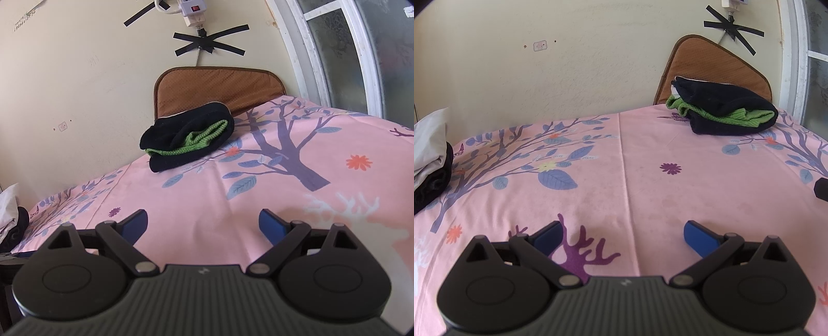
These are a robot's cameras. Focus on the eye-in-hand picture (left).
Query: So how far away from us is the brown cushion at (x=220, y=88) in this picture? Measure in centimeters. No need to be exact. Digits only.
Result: 49
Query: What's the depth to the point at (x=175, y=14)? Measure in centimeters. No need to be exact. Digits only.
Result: 41
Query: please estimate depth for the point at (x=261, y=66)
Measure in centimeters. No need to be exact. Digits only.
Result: 49
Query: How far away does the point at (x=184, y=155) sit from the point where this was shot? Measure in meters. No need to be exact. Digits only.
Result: 0.34
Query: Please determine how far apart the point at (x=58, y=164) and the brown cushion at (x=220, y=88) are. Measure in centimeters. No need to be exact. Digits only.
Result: 58
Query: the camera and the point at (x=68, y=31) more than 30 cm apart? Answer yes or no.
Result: yes
